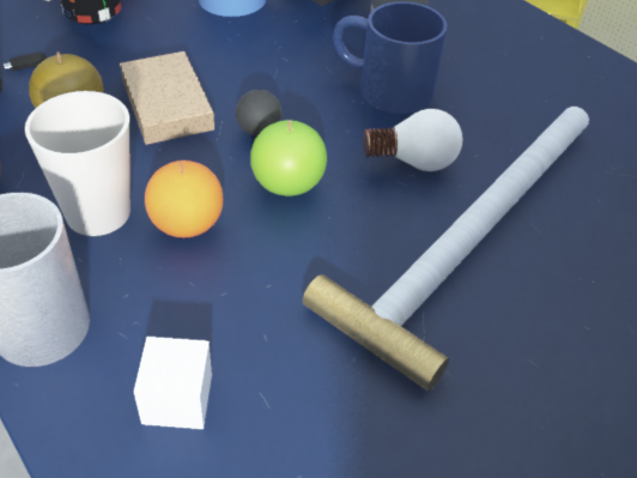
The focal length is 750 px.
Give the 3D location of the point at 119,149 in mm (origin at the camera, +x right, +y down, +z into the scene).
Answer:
(-149, -67, 549)

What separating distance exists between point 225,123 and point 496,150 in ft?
0.838

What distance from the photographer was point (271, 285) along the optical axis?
58.1cm

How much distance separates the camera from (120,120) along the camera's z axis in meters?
0.576

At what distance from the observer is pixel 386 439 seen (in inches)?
19.72

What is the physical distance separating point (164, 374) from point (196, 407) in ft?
0.097

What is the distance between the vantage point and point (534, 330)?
0.567 meters

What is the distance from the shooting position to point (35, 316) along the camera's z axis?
483 millimetres

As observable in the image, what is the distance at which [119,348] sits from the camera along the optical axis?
535 millimetres

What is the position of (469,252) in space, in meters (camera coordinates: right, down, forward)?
(0.120, 0.010, 0.605)

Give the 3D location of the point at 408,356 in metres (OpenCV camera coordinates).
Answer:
(0.061, 0.080, 0.517)

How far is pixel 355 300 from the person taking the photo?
1.785 ft

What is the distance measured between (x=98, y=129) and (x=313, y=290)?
0.723 ft

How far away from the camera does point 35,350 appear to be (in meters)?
0.507

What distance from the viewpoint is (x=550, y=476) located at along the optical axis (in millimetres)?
491

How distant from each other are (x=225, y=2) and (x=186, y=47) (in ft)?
0.252
